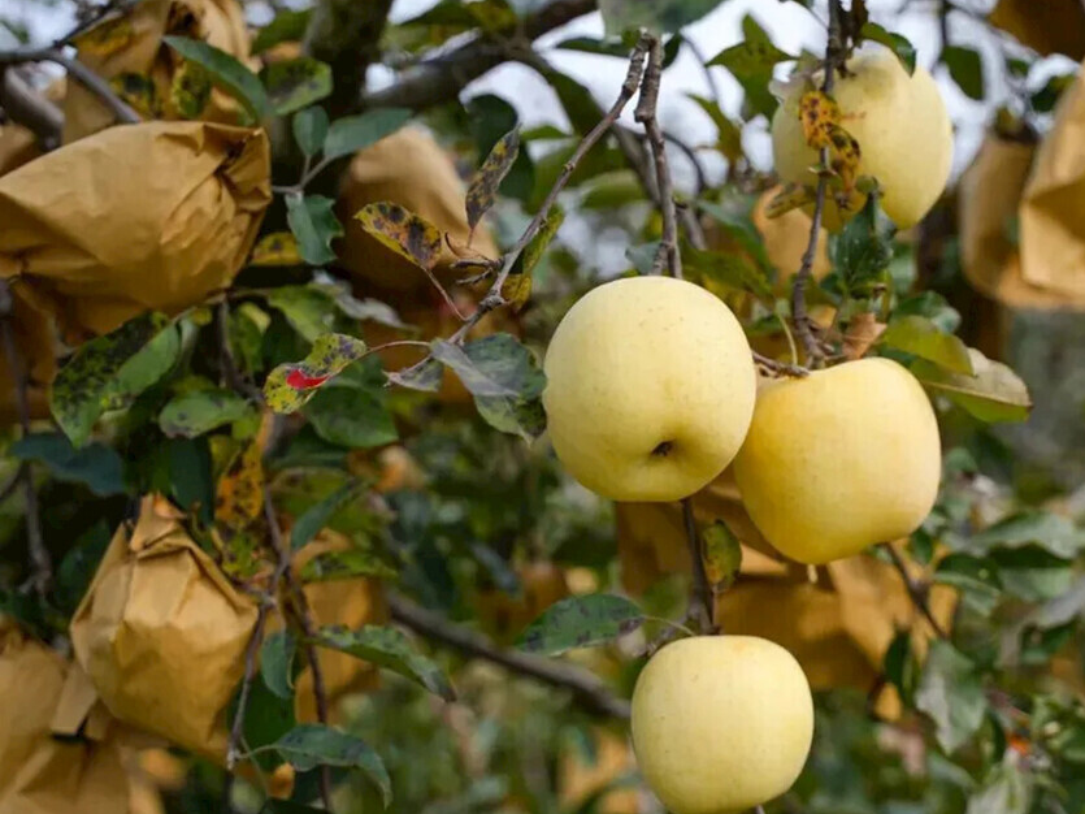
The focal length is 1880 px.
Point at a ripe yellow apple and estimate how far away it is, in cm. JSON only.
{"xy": [649, 388], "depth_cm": 65.9}
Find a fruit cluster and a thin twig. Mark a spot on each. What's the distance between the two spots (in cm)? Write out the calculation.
Fruit cluster: pixel (791, 484), depth ≈ 72.6 cm
Thin twig: pixel (823, 155), depth ≈ 76.8 cm
Offset in the image plane ≈ 13.3 cm
Depth offset = 76.8 − 72.6 = 4.2 cm
Distance = √(offset in the image plane² + depth offset²) = √(13.3² + 4.2²) = 13.9 cm
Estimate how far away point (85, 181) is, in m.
0.80
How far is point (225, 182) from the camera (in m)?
0.85
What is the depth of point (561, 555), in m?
1.36
